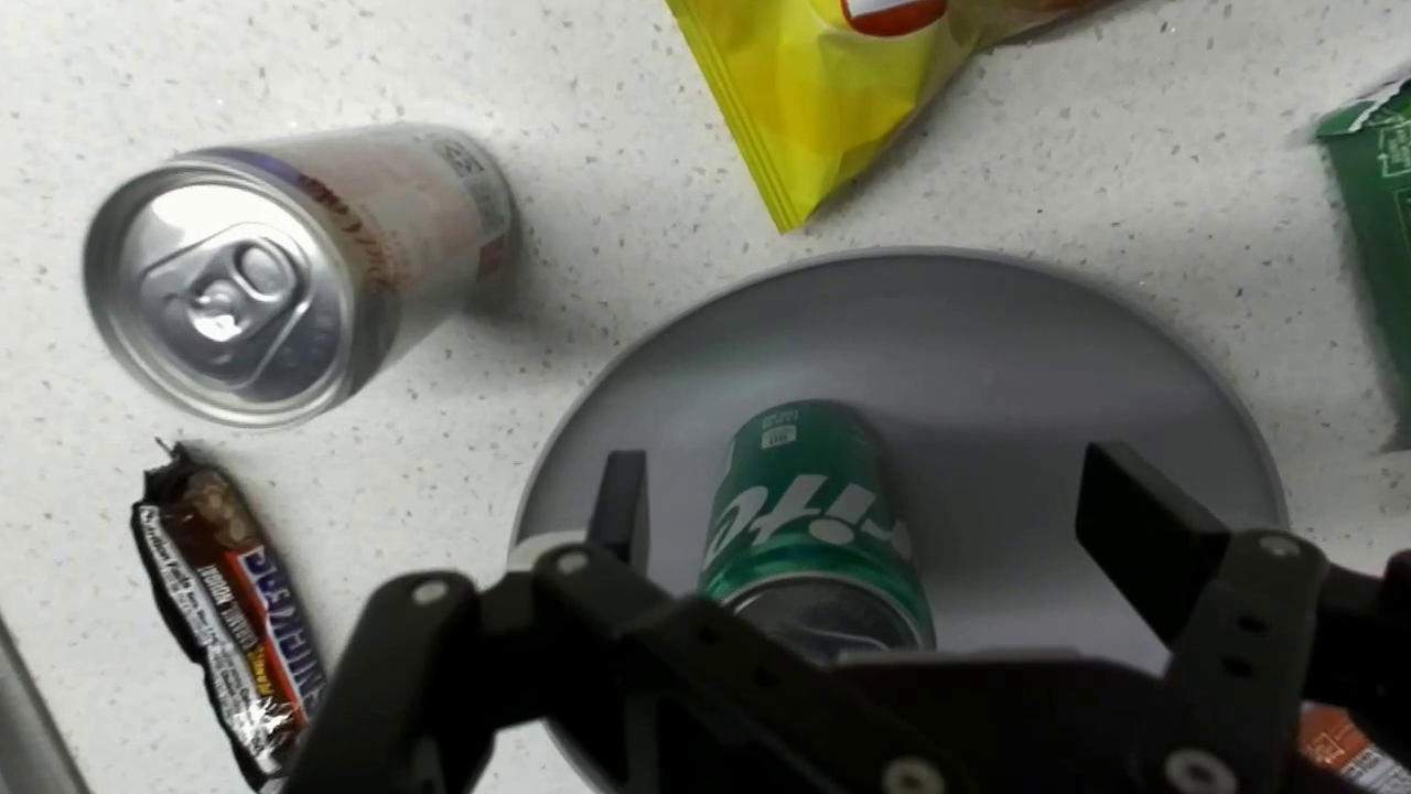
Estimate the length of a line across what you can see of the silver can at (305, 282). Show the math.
Real size ≈ 5.7 cm
Endpoints: (287, 138), (322, 412)
Apparent size = √((322 - 287)² + (412 - 138)²) = 276 px
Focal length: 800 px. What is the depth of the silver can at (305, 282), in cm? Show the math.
Distance = focal length · real size / apparent size = 800 · 5.7 / 276 = 16.5 cm
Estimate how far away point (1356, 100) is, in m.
0.225
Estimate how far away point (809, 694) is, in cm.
8.0
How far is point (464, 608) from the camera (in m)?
0.105
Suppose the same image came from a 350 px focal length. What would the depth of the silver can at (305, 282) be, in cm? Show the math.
Distance = focal length · real size / apparent size = 350 · 5.7 / 276 = 7.2 cm
